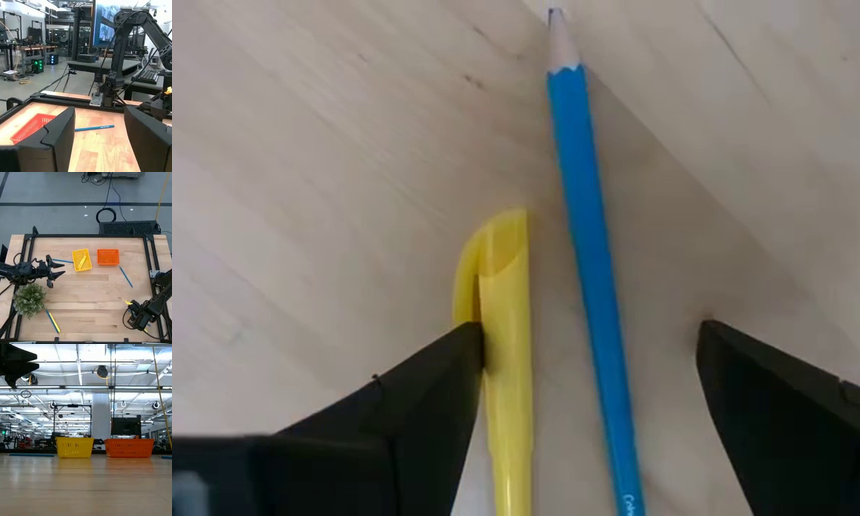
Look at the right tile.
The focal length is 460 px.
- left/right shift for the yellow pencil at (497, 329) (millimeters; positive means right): -21
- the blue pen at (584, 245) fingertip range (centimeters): 2
